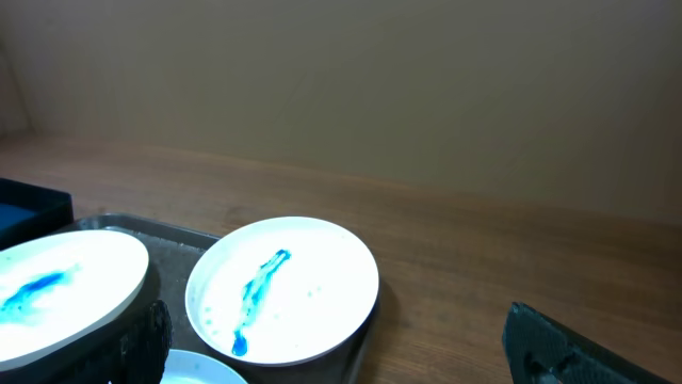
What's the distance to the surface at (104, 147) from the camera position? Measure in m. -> 0.739 m
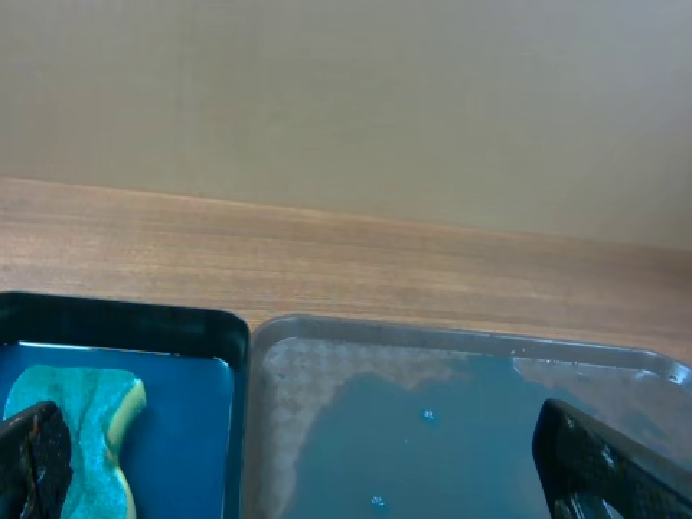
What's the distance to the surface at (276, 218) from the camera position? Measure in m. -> 0.584 m
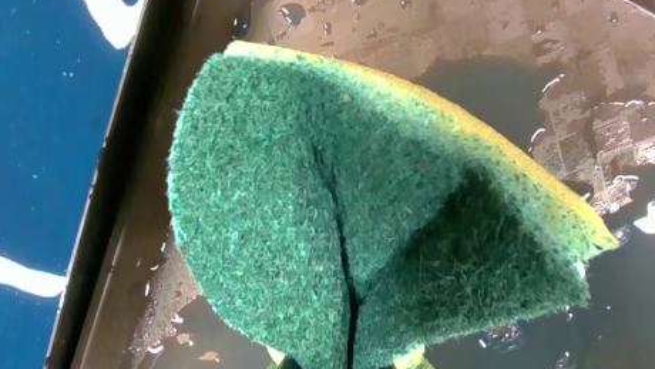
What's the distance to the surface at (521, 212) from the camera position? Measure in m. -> 0.069 m
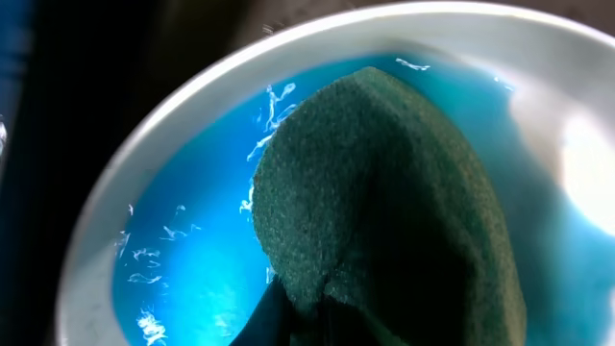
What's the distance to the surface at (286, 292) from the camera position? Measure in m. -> 0.080 m
